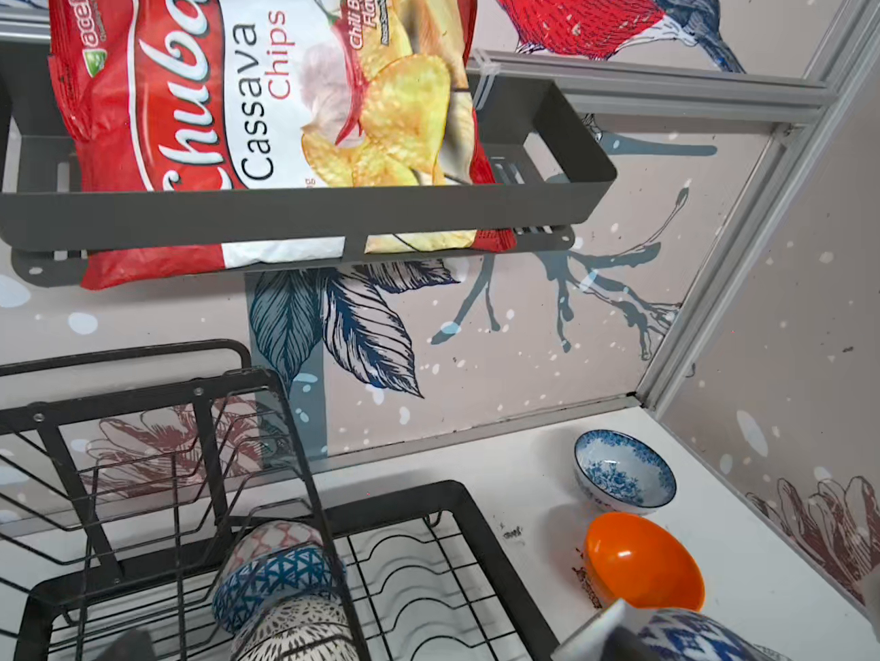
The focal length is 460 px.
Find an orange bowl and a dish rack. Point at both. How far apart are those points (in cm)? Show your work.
Orange bowl: at (640, 563), depth: about 49.6 cm
Dish rack: at (114, 567), depth: about 39.8 cm
Gap across the image: about 51.5 cm
Depth gap = 49.6 - 39.8 = 9.8 cm
Straight-line distance = sqrt(gap across the image^2 + depth gap^2) = sqrt(51.5^2 + 9.8^2) = 52.4 cm
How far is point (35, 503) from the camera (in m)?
0.524
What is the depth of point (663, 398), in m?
0.780
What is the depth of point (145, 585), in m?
0.431
